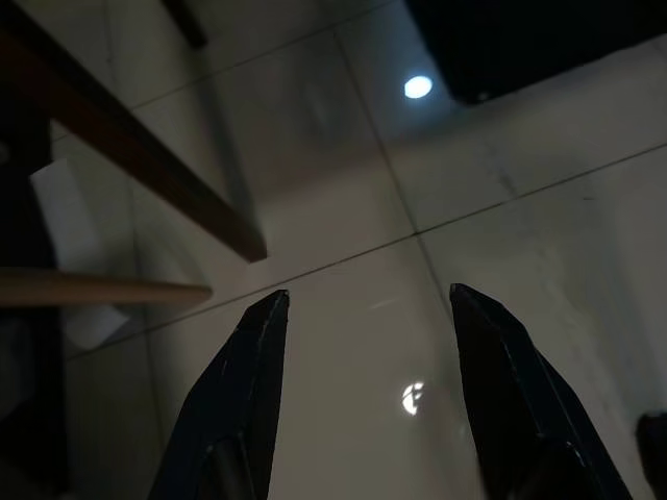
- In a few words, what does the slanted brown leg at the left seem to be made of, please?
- It looks like wood.
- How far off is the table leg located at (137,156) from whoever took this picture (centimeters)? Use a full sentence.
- Seen from the camera, the table leg located at (137,156) lies at a depth of 48.7 cm.
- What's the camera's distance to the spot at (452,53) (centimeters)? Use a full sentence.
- From where the picture was taken, the spot at (452,53) is about 90.9 cm away.
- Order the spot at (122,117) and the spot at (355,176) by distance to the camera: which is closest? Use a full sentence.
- Comparing how far the spot at (122,117) and the spot at (355,176) are from the camera, the nearer is the spot at (122,117).
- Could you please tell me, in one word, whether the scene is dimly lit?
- Yes
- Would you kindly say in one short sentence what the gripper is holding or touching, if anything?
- The gripper isn't holding or touching anything.
